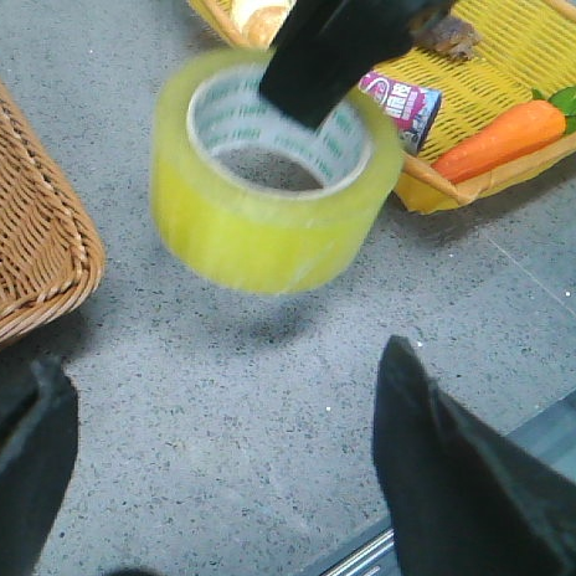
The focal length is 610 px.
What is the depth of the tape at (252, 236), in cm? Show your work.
True size ≈ 9.8 cm
Opposite edges: (153, 133), (373, 220)
Size in pixels = √((373 - 153)² + (220 - 133)²) = 237 px
Distance from the camera = focal length × true size / size in pixels = 610 × 9.8 / 237 = 25.2 cm
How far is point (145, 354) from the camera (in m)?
0.334
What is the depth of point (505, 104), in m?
0.530
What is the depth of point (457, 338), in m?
0.365
